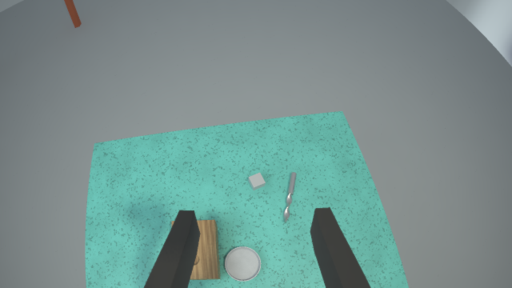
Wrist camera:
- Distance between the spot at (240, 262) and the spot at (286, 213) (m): 0.13 meters
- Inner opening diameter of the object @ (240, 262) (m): 0.06 meters
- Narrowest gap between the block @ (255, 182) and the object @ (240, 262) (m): 0.12 meters
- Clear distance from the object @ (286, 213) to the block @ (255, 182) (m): 0.05 meters
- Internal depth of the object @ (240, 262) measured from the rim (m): 0.01 meters
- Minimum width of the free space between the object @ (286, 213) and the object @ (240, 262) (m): 0.08 meters
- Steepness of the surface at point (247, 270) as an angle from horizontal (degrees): 0°
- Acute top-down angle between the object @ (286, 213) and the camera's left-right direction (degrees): 77°
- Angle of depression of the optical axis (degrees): 57°
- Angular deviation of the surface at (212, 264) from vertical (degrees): 90°
